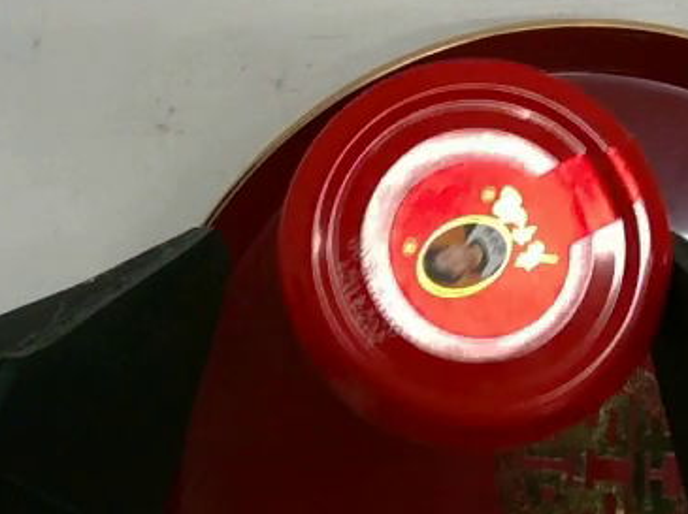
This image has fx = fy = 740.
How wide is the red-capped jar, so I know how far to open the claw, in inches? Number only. 2.6
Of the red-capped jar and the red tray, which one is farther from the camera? red tray
